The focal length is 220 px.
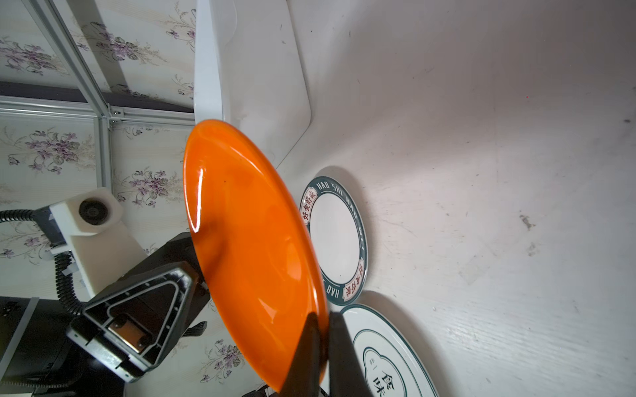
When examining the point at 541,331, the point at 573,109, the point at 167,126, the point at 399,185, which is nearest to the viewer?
the point at 573,109

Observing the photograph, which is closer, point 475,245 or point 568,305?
point 568,305

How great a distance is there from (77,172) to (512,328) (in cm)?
96.7

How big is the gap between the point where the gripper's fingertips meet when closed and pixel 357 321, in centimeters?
24.0

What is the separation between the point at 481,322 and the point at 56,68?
992 millimetres

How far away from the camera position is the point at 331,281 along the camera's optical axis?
1.172 ft

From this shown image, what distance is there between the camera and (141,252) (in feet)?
0.692

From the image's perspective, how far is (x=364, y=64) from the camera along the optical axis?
0.890 feet

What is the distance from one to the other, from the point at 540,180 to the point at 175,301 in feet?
0.853

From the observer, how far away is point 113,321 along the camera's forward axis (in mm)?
158

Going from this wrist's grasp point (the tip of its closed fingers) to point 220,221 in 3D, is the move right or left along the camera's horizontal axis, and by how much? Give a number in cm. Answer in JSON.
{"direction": "left", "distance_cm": 7.7}

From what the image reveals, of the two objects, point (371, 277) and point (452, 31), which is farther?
point (371, 277)

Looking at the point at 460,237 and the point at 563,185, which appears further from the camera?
the point at 460,237

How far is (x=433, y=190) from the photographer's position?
0.687 feet

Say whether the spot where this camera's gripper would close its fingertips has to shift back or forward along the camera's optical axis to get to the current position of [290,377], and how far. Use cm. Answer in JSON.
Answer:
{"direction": "back", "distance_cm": 3.2}

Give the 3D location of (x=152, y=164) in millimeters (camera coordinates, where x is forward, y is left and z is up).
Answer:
(724, 546, 100)

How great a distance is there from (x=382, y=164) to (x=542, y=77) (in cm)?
14.1

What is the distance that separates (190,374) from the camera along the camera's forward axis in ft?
2.247

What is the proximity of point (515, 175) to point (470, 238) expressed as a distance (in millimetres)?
55

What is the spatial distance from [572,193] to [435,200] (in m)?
0.087

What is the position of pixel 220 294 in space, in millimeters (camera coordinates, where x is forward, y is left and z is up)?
(180, 80, -74)

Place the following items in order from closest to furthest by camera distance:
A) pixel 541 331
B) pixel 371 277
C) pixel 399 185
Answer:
1. pixel 541 331
2. pixel 399 185
3. pixel 371 277

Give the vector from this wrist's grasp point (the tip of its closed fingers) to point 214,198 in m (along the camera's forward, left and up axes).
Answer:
(0.069, 0.078, 0.049)

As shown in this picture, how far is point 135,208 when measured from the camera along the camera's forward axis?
0.688 m

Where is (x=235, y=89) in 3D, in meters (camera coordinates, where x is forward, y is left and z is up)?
(0.282, 0.108, 0.127)

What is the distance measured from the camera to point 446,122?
0.195 m

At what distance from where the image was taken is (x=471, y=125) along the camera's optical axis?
0.584 feet
